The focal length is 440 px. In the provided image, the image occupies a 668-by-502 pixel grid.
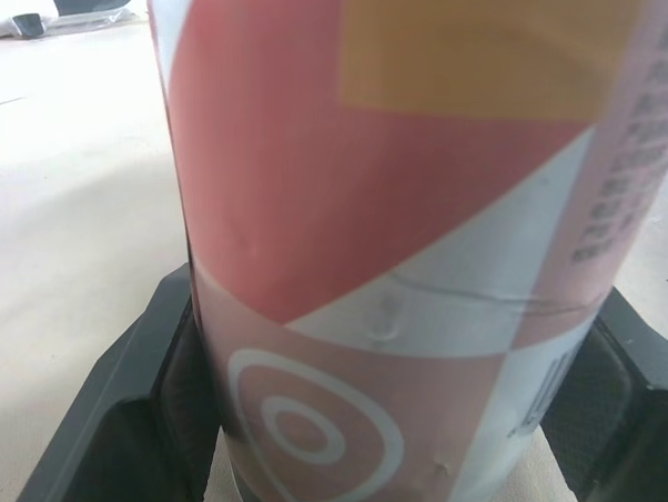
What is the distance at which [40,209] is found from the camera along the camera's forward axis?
152 millimetres

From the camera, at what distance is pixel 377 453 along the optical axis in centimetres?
5.8

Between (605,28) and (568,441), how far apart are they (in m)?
0.060

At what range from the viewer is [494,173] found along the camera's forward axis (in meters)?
0.045

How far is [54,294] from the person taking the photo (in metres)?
0.119

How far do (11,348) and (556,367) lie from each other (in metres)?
0.117

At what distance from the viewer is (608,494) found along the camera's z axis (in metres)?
0.063

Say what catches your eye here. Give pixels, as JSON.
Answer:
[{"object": "tube", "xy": [394, 259]}]

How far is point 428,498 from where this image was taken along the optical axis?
0.203ft

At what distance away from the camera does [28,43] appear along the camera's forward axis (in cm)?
36.0

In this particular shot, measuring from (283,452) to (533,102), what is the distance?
54 millimetres

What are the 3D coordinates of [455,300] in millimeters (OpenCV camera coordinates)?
(14, 6, 52)

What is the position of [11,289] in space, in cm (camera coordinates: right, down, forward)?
(-9.0, 1.1, 11.9)

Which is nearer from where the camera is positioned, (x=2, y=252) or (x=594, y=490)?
(x=594, y=490)

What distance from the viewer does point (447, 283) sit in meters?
0.051

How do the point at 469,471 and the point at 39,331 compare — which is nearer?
the point at 469,471

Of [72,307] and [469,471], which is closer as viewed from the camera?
[469,471]

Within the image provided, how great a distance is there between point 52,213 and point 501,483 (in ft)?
0.518
